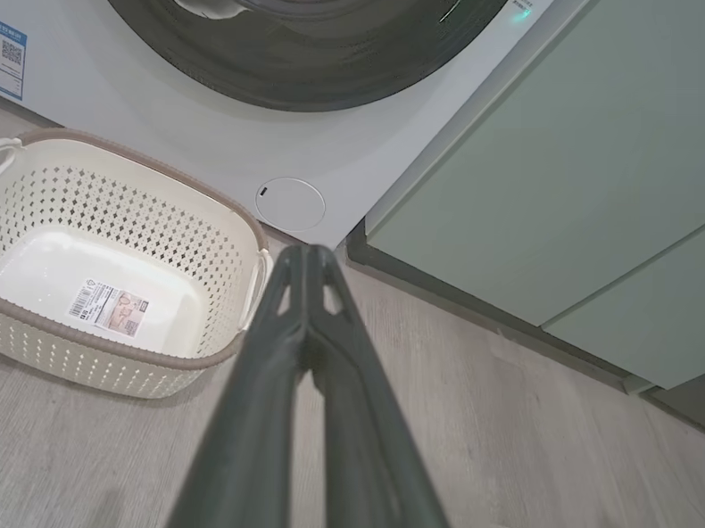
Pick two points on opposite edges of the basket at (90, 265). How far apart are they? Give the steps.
True size ≈ 25.1 cm
Edges: (45, 371), (138, 155)
Apparent size = √((138 - 45)² + (371 - 155)²) = 235 px
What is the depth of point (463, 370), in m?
0.792
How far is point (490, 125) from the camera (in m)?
0.576
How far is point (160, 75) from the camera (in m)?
0.582
